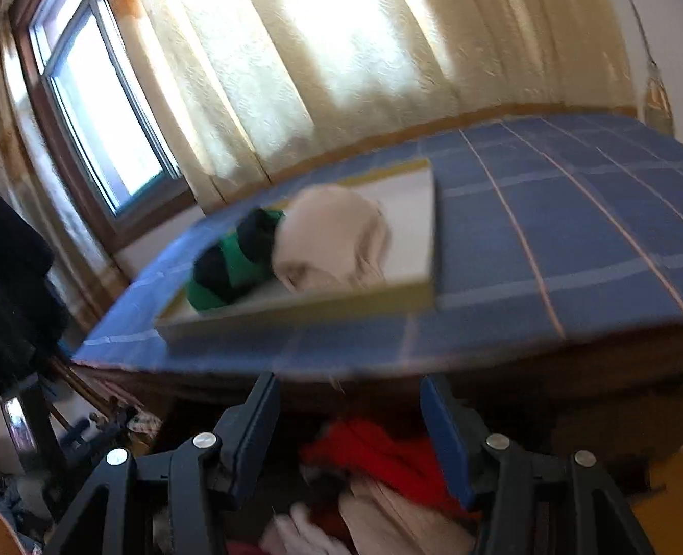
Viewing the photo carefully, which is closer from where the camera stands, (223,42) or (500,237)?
(500,237)

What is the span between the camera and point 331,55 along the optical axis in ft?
1.727

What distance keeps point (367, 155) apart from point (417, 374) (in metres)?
0.564

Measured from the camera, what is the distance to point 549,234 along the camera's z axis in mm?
210

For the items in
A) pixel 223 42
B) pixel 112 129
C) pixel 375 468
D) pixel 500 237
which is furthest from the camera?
pixel 112 129

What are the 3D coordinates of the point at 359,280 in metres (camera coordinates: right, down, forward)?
(0.014, 0.002, 0.242)

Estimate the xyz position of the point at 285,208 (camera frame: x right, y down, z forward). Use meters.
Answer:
(-0.086, -0.105, 0.464)

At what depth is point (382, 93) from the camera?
563 millimetres

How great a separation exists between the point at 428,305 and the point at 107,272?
1.543 metres

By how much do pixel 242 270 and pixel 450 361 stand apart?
0.214m

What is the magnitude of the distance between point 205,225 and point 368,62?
551 mm

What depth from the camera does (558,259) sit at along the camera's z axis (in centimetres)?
18.5

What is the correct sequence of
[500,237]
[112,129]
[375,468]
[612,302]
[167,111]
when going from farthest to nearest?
[112,129], [167,111], [500,237], [375,468], [612,302]

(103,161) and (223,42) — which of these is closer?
(223,42)

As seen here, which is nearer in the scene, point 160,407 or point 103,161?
point 160,407

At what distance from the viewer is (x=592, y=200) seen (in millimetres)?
219

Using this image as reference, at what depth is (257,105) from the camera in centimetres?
63.2

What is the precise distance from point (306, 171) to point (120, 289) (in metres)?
1.148

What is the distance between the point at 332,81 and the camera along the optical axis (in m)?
0.568

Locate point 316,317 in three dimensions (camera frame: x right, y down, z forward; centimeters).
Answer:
(-1.8, 2.9, 22.7)

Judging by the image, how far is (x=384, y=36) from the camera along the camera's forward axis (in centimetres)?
47.1

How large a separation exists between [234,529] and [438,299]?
1.063 ft

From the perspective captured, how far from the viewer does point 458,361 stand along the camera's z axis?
16.0 cm
